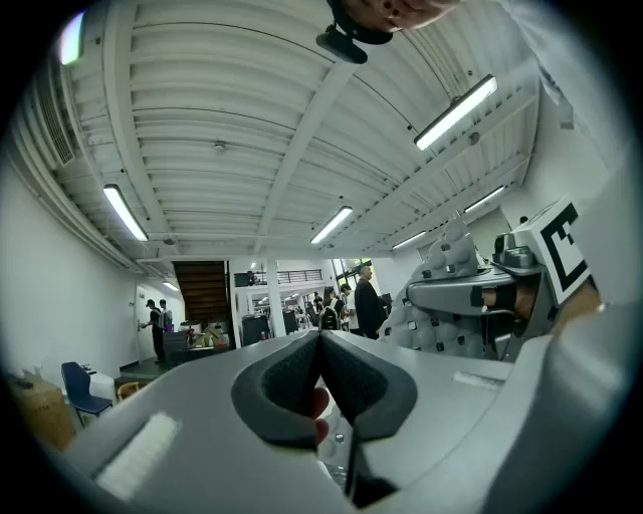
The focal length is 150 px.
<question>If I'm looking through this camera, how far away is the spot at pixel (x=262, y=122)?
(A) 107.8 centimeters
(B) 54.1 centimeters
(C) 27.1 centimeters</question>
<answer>(A) 107.8 centimeters</answer>
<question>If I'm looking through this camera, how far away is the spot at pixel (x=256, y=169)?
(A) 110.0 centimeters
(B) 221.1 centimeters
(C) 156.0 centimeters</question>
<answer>(C) 156.0 centimeters</answer>
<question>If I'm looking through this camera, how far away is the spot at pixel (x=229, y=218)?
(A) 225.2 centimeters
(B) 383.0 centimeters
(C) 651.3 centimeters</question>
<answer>(A) 225.2 centimeters</answer>
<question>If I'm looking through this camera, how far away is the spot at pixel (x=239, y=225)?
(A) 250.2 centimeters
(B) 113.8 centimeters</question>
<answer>(A) 250.2 centimeters</answer>
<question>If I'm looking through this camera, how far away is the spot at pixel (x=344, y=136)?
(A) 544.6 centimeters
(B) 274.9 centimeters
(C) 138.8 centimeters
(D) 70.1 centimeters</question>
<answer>(C) 138.8 centimeters</answer>
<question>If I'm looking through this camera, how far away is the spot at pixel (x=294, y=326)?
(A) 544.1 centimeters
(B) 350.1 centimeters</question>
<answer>(B) 350.1 centimeters</answer>
